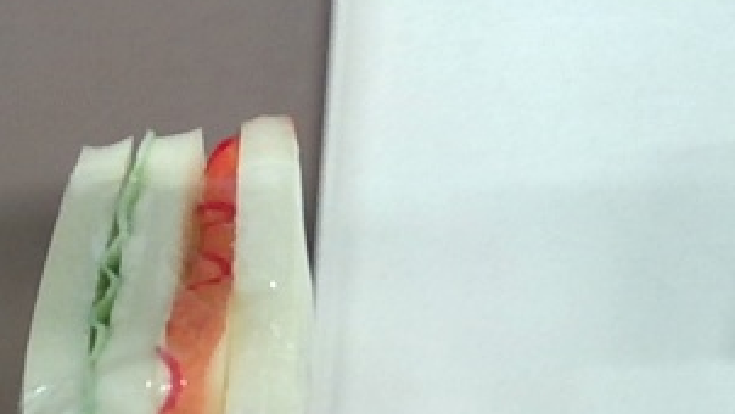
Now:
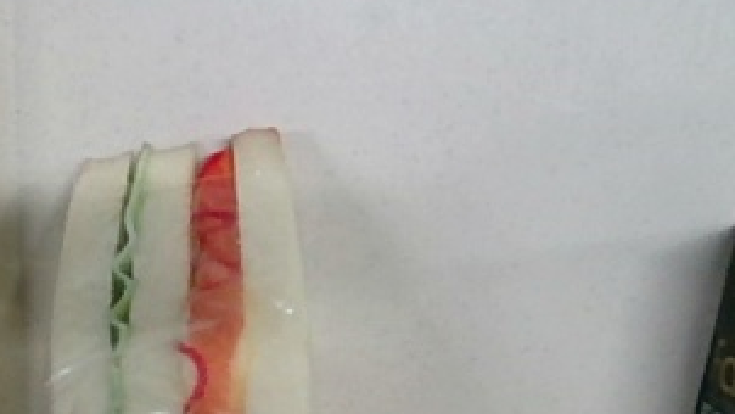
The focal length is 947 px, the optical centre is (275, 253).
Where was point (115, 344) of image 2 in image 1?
moved
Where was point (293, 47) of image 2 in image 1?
out of view
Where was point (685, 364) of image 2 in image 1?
out of view
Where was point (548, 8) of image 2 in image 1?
out of view
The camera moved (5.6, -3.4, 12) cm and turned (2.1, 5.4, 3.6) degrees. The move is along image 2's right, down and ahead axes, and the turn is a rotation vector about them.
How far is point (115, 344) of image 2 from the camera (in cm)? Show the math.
Match in image 1: it moved, so can't triangulate
Depth ≈ 18.3 cm
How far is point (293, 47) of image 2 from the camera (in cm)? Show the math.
Match in image 1: out of view, so can't triangulate
Depth ≈ 22.2 cm
